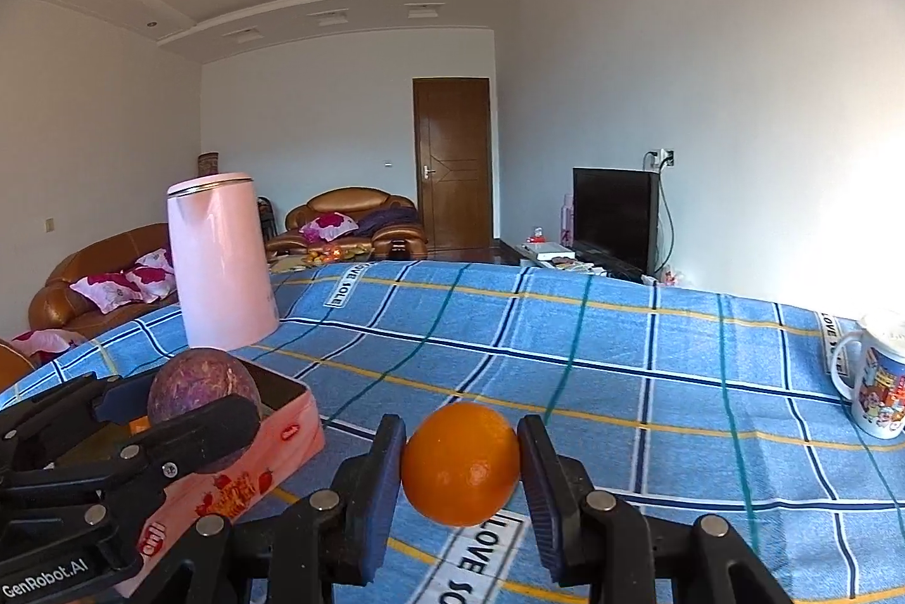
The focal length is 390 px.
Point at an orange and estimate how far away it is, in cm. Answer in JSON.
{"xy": [461, 459], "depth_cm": 10.3}
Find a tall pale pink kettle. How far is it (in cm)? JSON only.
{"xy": [223, 279], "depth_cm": 40.5}
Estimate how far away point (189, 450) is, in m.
0.10
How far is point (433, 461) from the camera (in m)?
0.10
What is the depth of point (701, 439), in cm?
24.2
